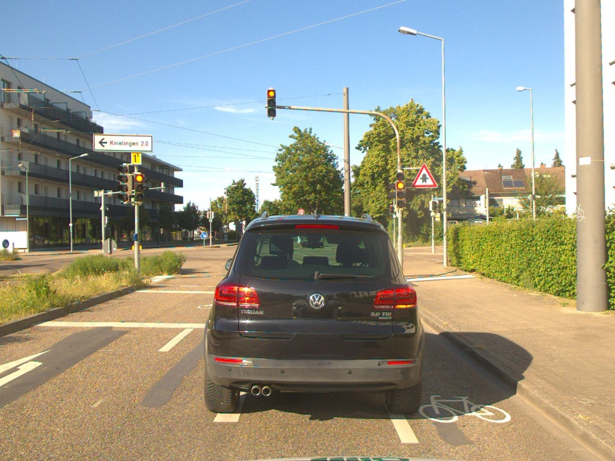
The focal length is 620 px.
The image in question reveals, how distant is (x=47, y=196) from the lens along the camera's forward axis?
6555 centimetres

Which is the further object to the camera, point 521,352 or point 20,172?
point 20,172

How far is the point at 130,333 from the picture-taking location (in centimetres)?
936

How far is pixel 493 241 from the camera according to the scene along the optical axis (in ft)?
57.7

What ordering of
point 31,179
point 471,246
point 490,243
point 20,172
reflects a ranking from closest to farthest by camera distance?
1. point 490,243
2. point 471,246
3. point 20,172
4. point 31,179

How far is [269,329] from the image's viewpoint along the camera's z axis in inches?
185

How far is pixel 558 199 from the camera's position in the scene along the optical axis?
61.0m

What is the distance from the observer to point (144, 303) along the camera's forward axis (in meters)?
13.1

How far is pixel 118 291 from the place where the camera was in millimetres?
14621

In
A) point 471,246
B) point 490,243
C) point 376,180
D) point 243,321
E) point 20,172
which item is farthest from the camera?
point 20,172

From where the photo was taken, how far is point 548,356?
23.4ft

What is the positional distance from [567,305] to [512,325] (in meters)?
2.64

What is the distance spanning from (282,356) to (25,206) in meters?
58.3

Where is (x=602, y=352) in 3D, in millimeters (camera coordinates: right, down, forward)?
(3470, 1367, 7189)

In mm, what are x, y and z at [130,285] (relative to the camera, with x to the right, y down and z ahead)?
(-4525, 1333, 16079)

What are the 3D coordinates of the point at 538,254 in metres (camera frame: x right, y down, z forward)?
(5.31, 0.52, 14.11)

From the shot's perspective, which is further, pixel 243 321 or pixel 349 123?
pixel 349 123

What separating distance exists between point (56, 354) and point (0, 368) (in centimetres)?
92

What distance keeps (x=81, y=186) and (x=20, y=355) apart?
6623 cm

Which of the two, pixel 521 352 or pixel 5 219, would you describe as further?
pixel 5 219

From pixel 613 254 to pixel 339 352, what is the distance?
8.00m

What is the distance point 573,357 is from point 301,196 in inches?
2490

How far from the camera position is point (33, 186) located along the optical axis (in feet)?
204
